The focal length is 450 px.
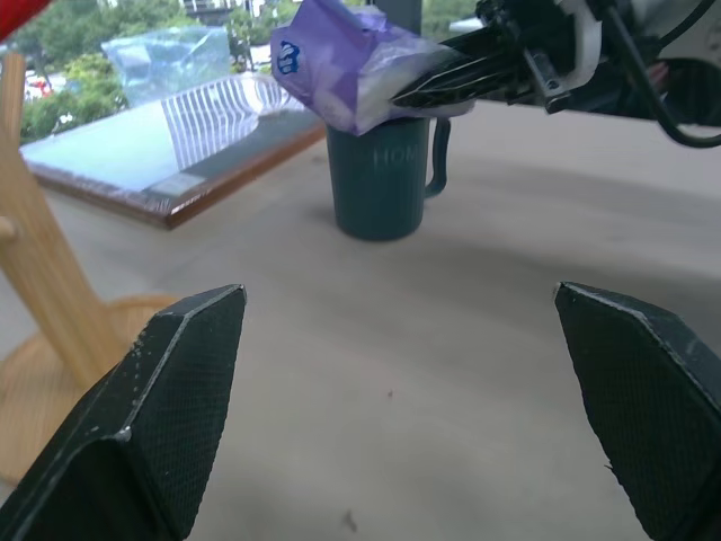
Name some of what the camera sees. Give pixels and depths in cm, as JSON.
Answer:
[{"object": "mug", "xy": [381, 178], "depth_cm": 30.8}]

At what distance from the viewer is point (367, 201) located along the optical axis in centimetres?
32.2

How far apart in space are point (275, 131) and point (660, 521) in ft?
1.695

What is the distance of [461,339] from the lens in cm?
25.5

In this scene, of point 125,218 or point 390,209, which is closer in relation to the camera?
point 390,209

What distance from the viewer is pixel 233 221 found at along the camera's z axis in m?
0.383

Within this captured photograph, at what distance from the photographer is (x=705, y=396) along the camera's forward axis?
0.194 ft

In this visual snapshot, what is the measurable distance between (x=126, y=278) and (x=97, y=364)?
11.3 centimetres

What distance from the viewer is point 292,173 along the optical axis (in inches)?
18.00

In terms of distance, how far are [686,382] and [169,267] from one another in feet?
1.075

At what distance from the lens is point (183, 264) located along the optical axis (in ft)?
1.097

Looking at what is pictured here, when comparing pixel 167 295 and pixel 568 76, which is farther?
pixel 167 295

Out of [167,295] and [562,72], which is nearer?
[562,72]

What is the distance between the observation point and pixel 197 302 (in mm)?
84

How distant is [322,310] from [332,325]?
0.052ft

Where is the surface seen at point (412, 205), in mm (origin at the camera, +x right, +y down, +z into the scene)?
(40, -50, 336)

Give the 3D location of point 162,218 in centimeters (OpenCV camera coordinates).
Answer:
(-16.4, -4.6, 37.3)

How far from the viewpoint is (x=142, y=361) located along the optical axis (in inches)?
2.59
